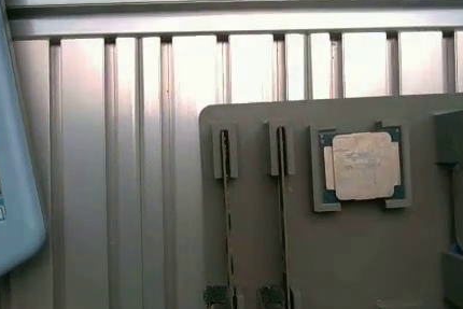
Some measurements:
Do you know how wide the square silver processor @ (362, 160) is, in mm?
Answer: I'd put it at 49 millimetres.
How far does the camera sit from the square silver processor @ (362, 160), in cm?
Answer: Roughly 27.5 centimetres from the viewpoint.
